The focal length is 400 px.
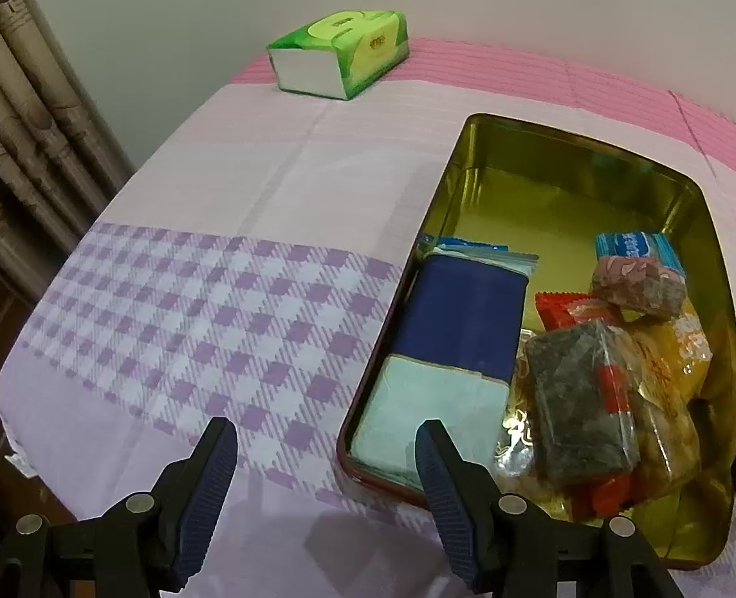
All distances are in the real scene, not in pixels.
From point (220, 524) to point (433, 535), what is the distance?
0.332 feet

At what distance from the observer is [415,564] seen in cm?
14.5

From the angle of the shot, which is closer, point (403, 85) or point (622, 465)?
point (622, 465)

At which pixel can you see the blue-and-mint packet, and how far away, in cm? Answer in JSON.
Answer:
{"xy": [458, 351], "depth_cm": 15.9}

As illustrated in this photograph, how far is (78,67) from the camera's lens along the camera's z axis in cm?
59.3

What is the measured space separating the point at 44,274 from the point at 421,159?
34.37 inches

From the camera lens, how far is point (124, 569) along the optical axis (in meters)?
0.047

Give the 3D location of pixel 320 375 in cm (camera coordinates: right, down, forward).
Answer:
(-2.4, 3.9, 19.9)

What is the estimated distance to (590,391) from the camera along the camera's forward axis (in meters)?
0.131

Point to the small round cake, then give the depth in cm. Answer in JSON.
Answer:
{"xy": [638, 283], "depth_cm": 15.9}

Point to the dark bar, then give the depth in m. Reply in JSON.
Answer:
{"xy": [580, 402], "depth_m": 0.132}

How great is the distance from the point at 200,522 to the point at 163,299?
205 mm

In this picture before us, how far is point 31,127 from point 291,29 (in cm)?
59.8

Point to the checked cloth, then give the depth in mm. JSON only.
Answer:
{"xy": [207, 325], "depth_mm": 225}

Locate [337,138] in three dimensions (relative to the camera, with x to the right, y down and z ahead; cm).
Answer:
(-2.4, -13.8, 32.0)

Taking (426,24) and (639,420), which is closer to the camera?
(639,420)

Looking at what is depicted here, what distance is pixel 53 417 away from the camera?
0.655 feet

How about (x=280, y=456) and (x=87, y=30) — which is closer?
(x=280, y=456)

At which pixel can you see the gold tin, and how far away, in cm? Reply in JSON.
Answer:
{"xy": [567, 158], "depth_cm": 23.9}

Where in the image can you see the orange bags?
(670,396)

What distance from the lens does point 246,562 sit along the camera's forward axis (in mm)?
148

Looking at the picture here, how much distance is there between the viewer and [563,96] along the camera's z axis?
345mm

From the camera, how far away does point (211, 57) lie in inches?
21.62
